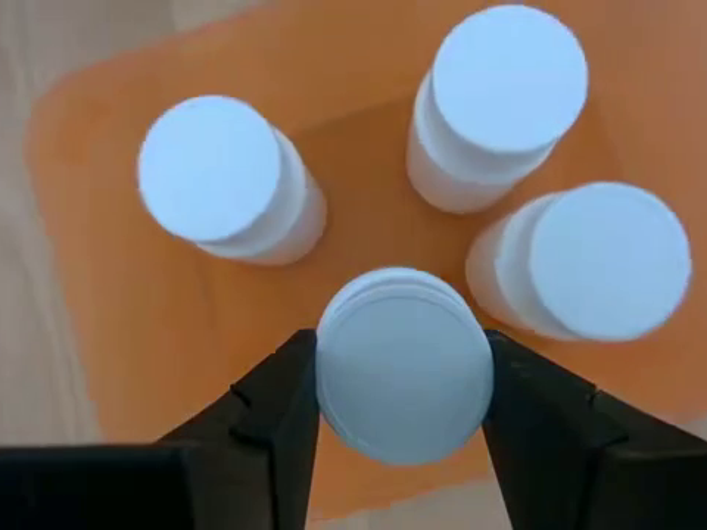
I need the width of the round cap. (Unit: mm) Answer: 33 millimeters
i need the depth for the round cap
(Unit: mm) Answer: 87 millimeters
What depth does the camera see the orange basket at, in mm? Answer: 200 millimeters
